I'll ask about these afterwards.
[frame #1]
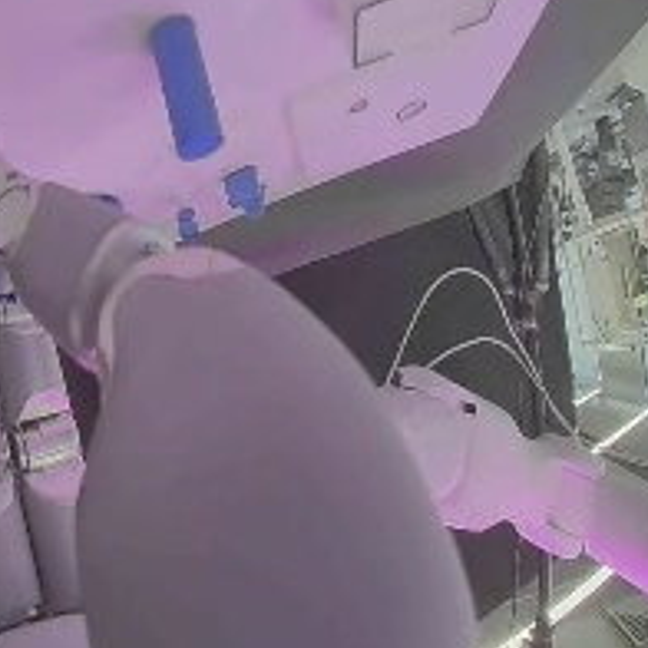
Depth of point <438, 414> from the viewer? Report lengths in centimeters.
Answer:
40.5 cm.
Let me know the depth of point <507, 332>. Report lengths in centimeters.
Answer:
84.2 cm.
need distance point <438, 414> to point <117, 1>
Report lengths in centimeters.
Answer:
35.8 cm.
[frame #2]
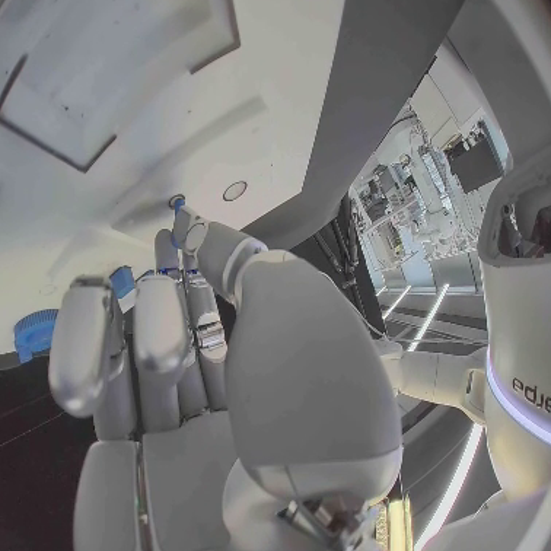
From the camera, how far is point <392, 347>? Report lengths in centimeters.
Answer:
42.4 cm.
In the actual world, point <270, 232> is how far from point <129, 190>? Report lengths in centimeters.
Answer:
27.1 cm.
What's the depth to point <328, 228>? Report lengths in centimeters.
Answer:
72.6 cm.
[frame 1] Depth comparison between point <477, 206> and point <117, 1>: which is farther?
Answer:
Point <477, 206>.
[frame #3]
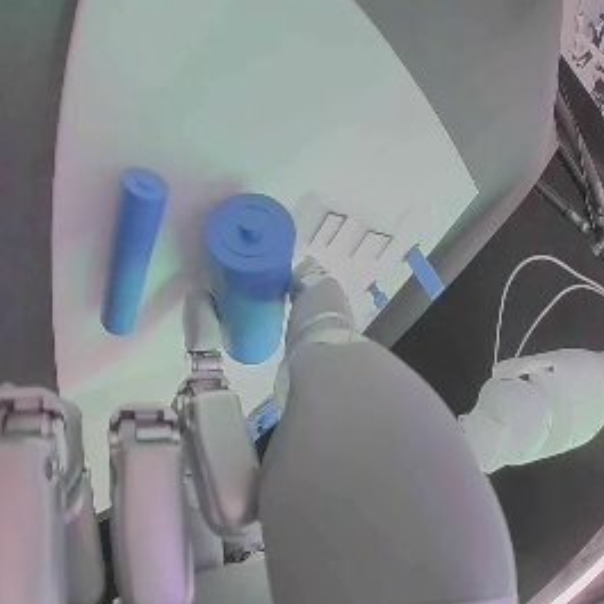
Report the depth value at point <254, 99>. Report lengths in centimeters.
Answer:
9.6 cm.
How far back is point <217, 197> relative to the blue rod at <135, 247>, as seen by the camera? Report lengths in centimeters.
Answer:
3.0 cm.
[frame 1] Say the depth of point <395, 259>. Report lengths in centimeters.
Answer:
81.5 cm.
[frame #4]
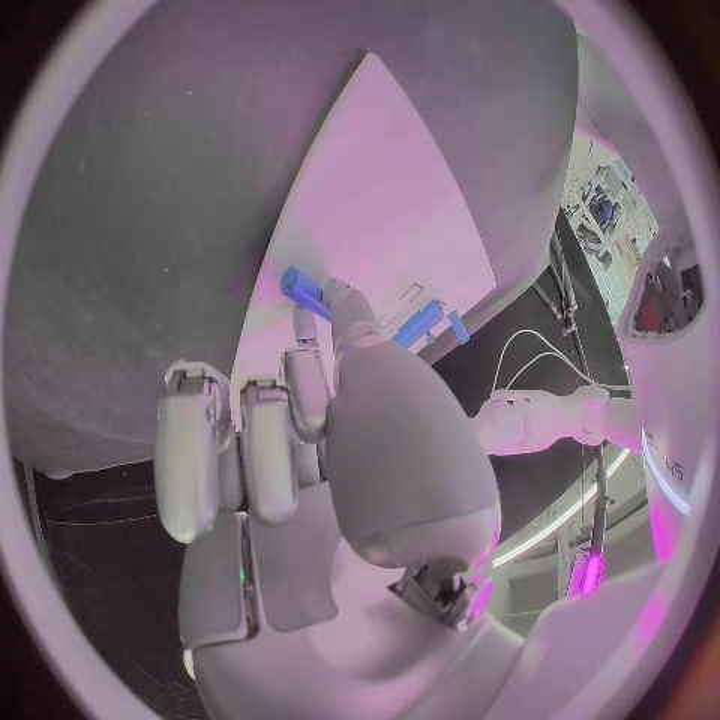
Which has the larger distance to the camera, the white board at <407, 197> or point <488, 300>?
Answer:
Point <488, 300>.
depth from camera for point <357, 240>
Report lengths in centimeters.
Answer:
11.1 cm.
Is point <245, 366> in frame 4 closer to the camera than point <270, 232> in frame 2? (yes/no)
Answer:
Yes.
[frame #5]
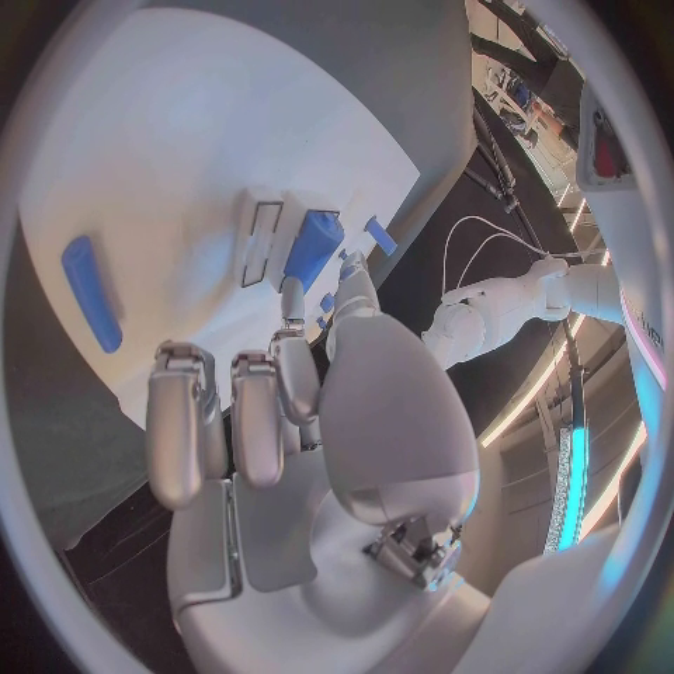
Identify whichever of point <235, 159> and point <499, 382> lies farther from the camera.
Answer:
Point <499, 382>.
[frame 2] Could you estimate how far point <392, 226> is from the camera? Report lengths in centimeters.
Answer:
335.7 cm.
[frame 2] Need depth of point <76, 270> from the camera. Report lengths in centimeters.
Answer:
9.6 cm.
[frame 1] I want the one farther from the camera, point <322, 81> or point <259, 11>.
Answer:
Point <322, 81>.
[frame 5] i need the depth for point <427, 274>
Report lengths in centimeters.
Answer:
65.4 cm.
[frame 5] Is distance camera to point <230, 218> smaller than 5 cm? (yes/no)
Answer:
No.
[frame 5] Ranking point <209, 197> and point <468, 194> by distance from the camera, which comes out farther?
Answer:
Point <468, 194>.
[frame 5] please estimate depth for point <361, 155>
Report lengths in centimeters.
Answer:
12.9 cm.
